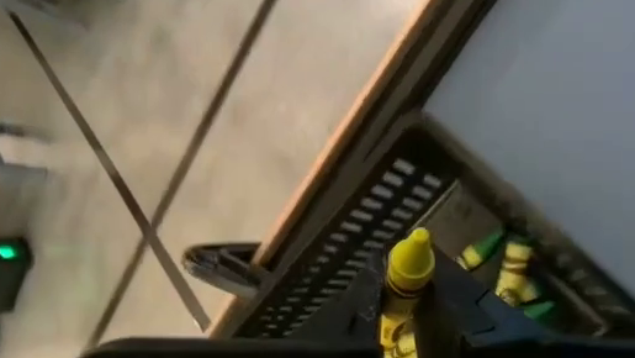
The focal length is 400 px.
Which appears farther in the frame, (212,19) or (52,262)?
(52,262)

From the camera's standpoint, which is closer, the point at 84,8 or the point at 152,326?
the point at 152,326

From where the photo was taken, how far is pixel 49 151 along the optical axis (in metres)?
2.650

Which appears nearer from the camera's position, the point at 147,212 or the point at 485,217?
the point at 485,217

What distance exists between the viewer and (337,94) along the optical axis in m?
1.290

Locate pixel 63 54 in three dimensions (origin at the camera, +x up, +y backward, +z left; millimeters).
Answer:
(785, -2705, 1611)

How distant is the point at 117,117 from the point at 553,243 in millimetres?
2365

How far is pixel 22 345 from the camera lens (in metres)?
2.582

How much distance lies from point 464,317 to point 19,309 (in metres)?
3.338

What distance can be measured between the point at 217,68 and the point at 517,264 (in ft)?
5.557

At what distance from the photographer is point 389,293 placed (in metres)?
0.088

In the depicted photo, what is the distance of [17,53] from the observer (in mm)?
3183

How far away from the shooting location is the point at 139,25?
7.043 feet

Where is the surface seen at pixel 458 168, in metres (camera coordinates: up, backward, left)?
(0.004, -0.154, -0.056)

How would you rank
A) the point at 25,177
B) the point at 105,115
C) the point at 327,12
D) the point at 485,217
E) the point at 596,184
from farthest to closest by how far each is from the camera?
the point at 25,177
the point at 105,115
the point at 327,12
the point at 485,217
the point at 596,184

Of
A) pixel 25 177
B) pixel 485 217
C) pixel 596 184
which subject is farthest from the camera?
pixel 25 177

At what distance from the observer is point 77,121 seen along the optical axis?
2466 mm

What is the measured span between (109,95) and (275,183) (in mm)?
1376

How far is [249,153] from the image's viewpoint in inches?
59.48

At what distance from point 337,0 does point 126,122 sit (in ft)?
4.342

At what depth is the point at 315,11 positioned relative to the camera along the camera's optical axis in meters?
1.396

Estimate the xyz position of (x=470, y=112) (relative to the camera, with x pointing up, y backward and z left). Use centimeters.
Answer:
(3.0, -18.0, -7.1)

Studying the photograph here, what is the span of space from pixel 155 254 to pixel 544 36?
1864 millimetres
